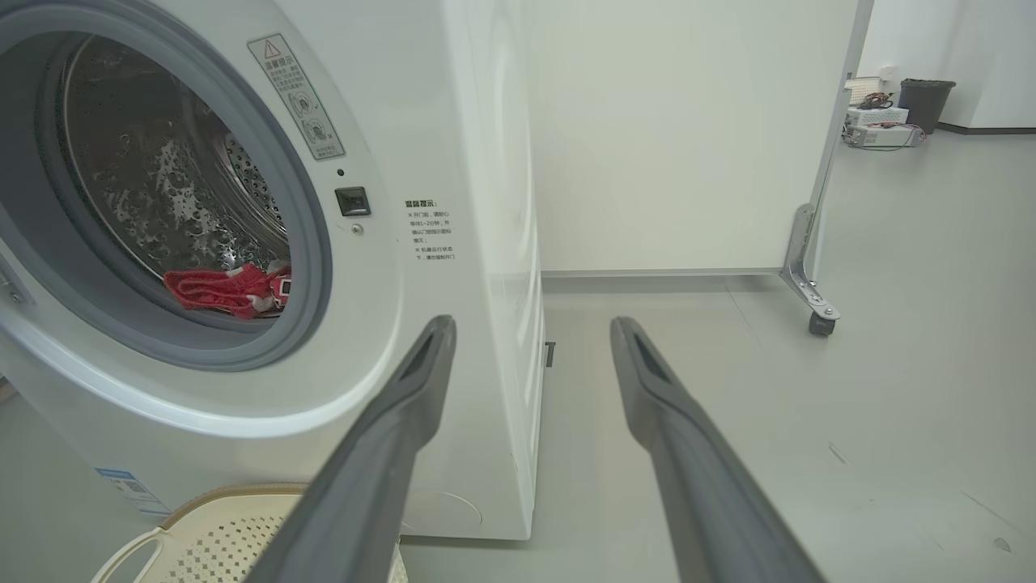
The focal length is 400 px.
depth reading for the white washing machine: 24.9 cm
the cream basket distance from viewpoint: 43.8 cm
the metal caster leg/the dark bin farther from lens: the dark bin
